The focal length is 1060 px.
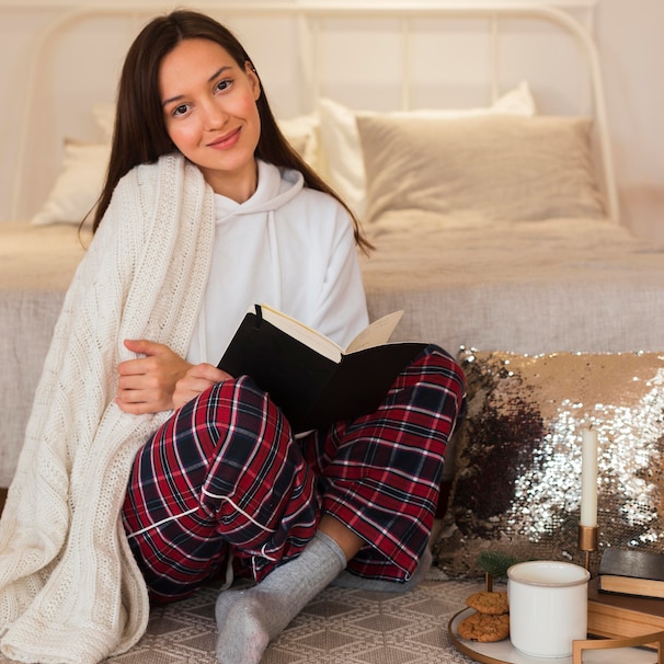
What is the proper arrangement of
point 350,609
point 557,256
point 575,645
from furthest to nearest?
1. point 557,256
2. point 350,609
3. point 575,645

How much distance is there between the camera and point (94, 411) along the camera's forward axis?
1.47 m

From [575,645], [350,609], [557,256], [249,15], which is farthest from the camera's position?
[249,15]

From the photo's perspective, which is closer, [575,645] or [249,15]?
[575,645]

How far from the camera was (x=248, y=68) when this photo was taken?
5.55 feet

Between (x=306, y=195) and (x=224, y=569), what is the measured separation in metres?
0.61

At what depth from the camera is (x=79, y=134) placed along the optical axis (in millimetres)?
3369

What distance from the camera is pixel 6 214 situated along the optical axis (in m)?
3.41

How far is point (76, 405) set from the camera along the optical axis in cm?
148

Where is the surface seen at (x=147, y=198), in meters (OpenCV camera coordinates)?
(-0.27, -0.20, 1.58)

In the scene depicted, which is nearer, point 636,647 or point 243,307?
point 636,647

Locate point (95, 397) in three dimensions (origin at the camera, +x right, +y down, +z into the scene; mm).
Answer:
(-326, 90, 1470)

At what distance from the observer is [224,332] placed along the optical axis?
5.26ft

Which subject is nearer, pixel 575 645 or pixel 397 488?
pixel 575 645

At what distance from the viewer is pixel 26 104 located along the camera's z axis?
10.6 feet

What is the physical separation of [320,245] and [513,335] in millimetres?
373

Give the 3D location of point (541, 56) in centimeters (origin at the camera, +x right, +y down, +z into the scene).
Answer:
(67, -88, 340)

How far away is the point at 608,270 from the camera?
6.43 feet

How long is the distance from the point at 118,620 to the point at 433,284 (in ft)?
2.59

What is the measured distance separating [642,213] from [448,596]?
90.1 inches

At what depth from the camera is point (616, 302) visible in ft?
5.95

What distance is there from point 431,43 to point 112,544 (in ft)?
7.78

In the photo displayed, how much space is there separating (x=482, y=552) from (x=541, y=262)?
0.73 metres
